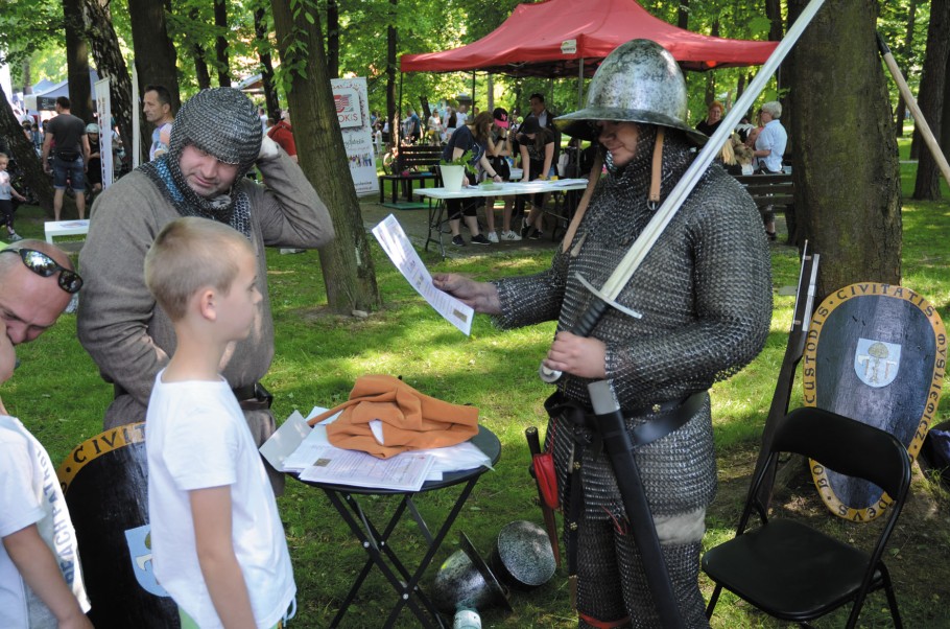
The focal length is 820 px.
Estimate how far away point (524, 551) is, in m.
3.273
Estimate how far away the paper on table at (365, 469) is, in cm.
220.9
